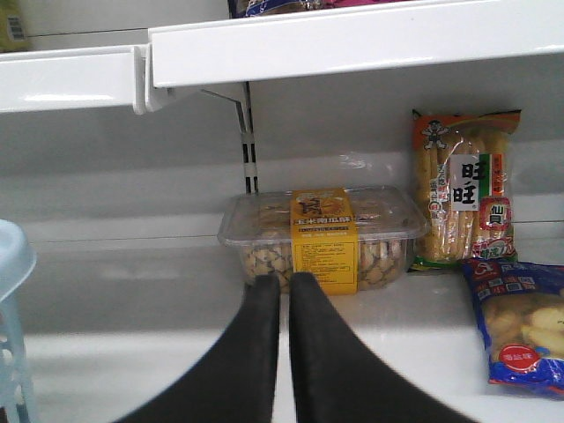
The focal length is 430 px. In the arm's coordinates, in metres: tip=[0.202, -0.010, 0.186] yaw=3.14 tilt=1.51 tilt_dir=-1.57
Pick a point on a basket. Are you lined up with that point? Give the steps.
Basket: at (10, 265)
Going straight down, the gripper lands at: (284, 307)
Error right in the picture ≈ -0.146 m
Error up in the picture ≈ 0.100 m
Picture right, in the arm's axes = (cos(yaw), sin(yaw)) = (cos(3.14), sin(3.14)) = (-1.000, 0.002)
Picture up, in the arm's axes = (-sin(yaw), cos(yaw)) = (-0.002, -1.000)
Move = error right · picture right + error up · picture up = -0.146 · (-1.000, 0.002) + 0.100 · (-0.002, -1.000) = (0.146, -0.100) m
New position = tip + move = (0.202, -0.010) + (0.146, -0.100) = (0.348, -0.110) m
Distance to move = √(0.146² + (-0.100)²) = 0.177 m
Lined up (within 0.02 m)? 0.177 ≥ 0.02, so no
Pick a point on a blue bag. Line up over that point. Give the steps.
Blue bag: at (524, 322)
Going straight down, the gripper lands at: (284, 307)
Error right in the picture ≈ 0.211 m
Error up in the picture ≈ 0.220 m, ignoring height (the point only appears below the landing spot because of the viewpoint)
Picture right, in the arm's axes = (cos(yaw), sin(yaw)) = (cos(3.14), sin(3.14)) = (-1.000, 0.002)
Picture up, in the arm's axes = (-sin(yaw), cos(yaw)) = (-0.002, -1.000)
Move = error right · picture right + error up · picture up = 0.211 · (-1.000, 0.002) + 0.220 · (-0.002, -1.000) = (-0.211, -0.220) m
New position = tip + move = (0.202, -0.010) + (-0.211, -0.220) = (-0.009, -0.230) m
Distance to move = √((-0.211)² + (-0.220)²) = 0.305 m
Lined up to begin with (within 0.02 m)? 0.305 ≥ 0.02, so no
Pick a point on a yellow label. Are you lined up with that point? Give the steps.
Yellow label: at (322, 233)
Going straight down, the gripper lands at: (284, 307)
Error right in the picture ≈ 0.036 m
Error up in the picture ≈ 0.323 m
Picture right, in the arm's axes = (cos(yaw), sin(yaw)) = (cos(3.14), sin(3.14)) = (-1.000, 0.002)
Picture up, in the arm's axes = (-sin(yaw), cos(yaw)) = (-0.002, -1.000)
Move = error right · picture right + error up · picture up = 0.036 · (-1.000, 0.002) + 0.323 · (-0.002, -1.000) = (-0.037, -0.323) m
New position = tip + move = (0.202, -0.010) + (-0.037, -0.323) = (0.165, -0.333) m
Distance to move = √((-0.037)² + (-0.323)²) = 0.325 m
Lined up (within 0.02 m)? 0.325 ≥ 0.02, so no
